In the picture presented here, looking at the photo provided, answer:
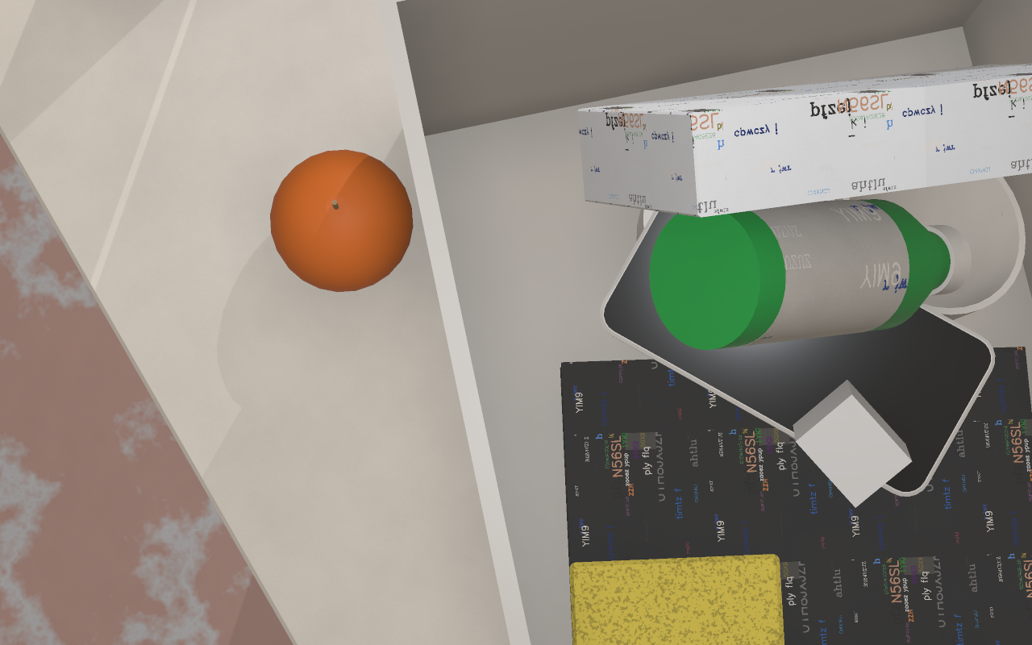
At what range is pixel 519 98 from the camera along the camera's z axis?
94.4cm

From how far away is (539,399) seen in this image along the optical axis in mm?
956

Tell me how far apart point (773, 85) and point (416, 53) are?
22.8cm

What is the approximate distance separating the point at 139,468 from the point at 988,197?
117.7 cm

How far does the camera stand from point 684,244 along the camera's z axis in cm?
72.2

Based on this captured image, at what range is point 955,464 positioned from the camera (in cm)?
92.1

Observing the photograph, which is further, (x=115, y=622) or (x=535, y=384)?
(x=115, y=622)

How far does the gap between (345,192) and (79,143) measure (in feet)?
0.525

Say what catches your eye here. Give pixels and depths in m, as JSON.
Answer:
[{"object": "bottle", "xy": [800, 272], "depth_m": 0.714}, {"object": "box", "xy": [809, 141], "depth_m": 0.690}]

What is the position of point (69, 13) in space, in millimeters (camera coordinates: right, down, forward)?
(-230, -160, 989)

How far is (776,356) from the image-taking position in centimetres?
81.4

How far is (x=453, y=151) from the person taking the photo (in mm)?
976

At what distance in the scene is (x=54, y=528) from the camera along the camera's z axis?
185.8cm

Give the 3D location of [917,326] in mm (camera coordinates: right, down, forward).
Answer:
(170, 2, 809)

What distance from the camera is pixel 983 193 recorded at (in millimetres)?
863

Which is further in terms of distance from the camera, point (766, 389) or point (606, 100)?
point (606, 100)

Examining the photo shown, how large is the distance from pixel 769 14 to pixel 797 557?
0.840ft

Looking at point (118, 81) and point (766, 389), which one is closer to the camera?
point (766, 389)
